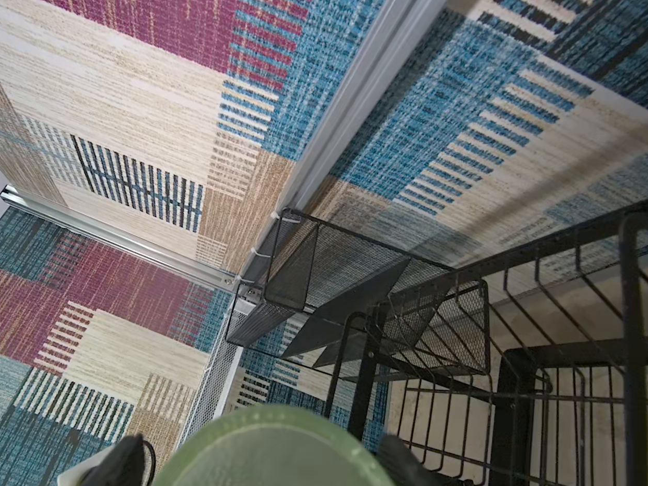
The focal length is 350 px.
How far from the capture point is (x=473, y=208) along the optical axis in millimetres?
490

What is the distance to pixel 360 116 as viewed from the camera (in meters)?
0.312

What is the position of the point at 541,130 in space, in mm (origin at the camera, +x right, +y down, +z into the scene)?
(203, -100, 389)

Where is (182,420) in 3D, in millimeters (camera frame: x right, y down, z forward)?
(-288, 339, 659)

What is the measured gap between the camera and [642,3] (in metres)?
0.298

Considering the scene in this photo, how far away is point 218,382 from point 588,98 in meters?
0.656

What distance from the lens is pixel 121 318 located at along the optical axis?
2.239 ft

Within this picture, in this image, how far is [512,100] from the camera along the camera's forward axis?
0.368 metres

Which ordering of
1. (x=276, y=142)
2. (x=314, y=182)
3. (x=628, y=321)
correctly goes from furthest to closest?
(x=276, y=142), (x=314, y=182), (x=628, y=321)

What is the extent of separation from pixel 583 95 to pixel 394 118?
0.506ft

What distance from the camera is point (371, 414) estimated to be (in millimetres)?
837

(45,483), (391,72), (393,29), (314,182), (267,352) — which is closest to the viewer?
(393,29)

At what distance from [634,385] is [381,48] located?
8.76 inches

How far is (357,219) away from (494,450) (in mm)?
314

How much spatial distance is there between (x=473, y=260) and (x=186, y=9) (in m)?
0.487

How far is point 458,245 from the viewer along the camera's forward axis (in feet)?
1.819

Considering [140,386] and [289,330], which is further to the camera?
[289,330]

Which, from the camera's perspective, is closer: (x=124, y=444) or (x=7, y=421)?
(x=124, y=444)

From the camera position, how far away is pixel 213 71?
370 millimetres

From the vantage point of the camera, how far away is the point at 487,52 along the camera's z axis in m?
0.335

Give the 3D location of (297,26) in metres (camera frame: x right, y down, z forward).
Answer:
(-0.027, -0.184, 0.327)

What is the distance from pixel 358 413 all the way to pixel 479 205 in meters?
0.283

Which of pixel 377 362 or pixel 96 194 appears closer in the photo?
pixel 377 362
